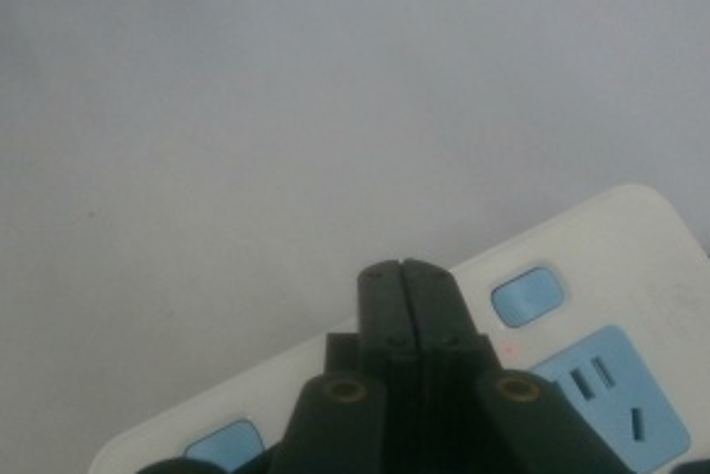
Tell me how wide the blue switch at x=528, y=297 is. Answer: 1.1 cm
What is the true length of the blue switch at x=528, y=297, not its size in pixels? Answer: 1.8 cm
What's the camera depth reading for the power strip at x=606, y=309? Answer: 13.5 cm
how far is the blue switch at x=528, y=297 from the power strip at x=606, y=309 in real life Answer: 2.0 cm
